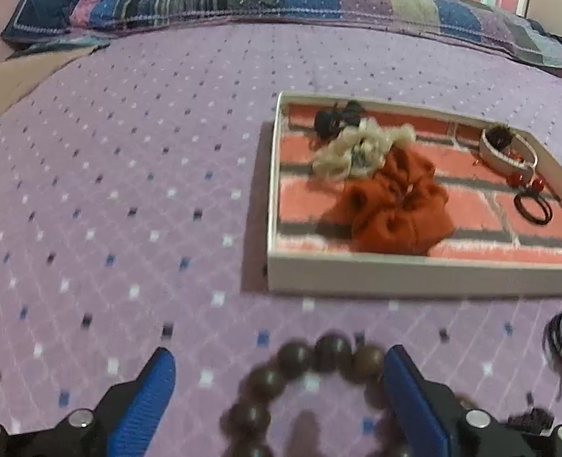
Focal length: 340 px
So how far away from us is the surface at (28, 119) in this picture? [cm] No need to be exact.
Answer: 42
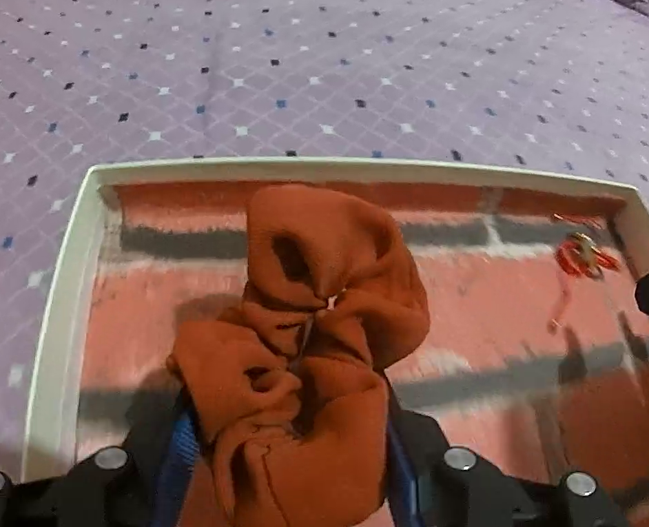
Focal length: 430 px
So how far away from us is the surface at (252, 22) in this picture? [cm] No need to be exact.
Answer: 33
